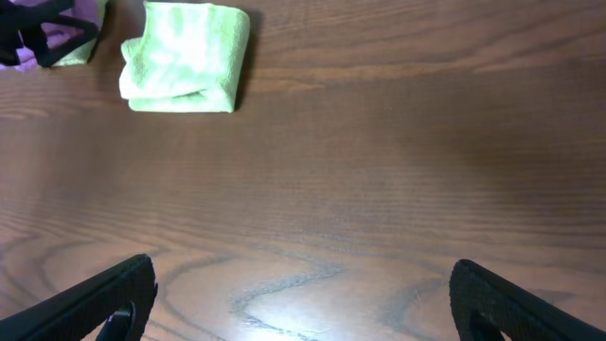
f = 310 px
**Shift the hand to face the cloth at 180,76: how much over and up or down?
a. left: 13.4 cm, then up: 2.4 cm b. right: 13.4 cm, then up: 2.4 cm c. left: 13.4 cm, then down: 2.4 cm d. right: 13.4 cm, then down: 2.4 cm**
a. left: 13.4 cm, then up: 2.4 cm

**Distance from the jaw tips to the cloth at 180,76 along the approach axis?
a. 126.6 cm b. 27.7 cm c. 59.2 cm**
b. 27.7 cm

